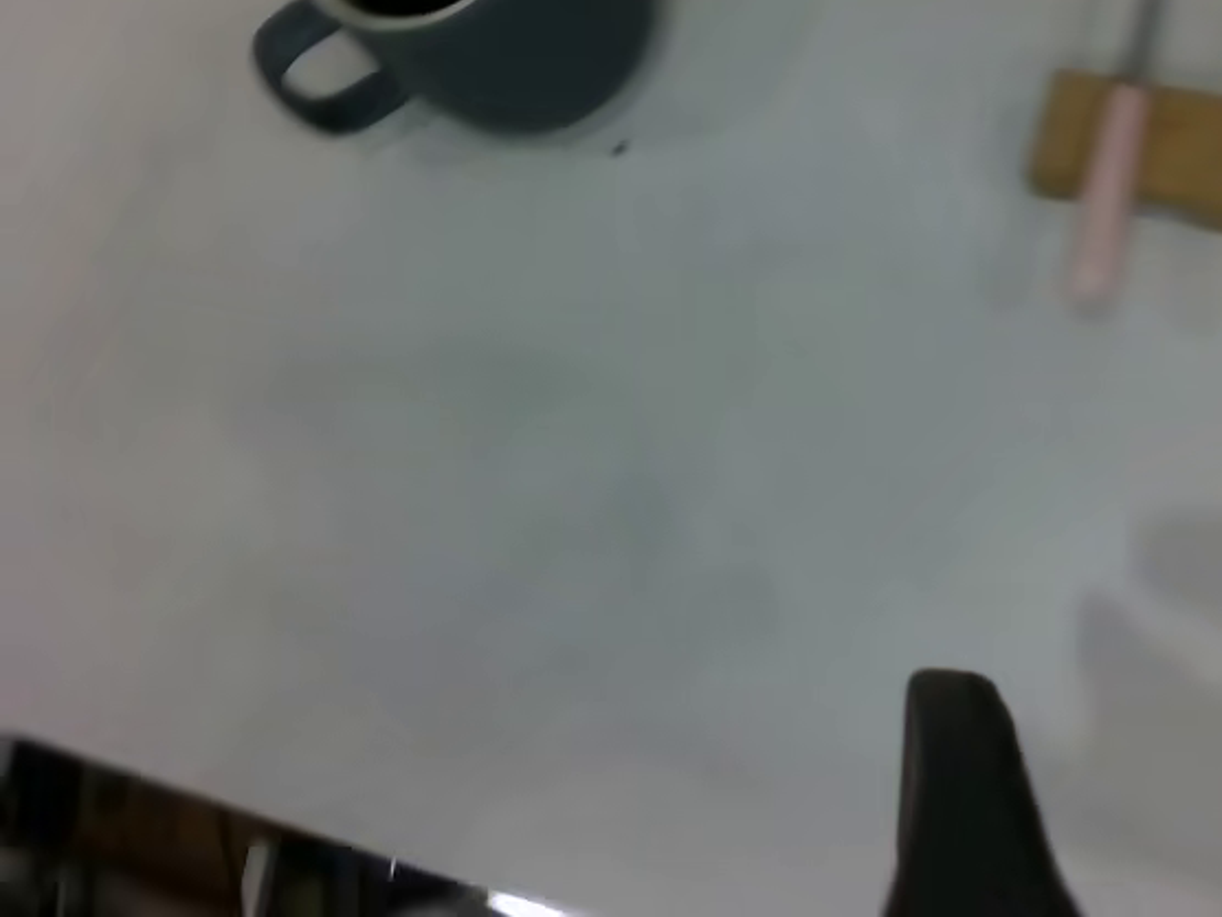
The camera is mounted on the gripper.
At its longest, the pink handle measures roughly 63 mm.
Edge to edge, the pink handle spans 14 mm.
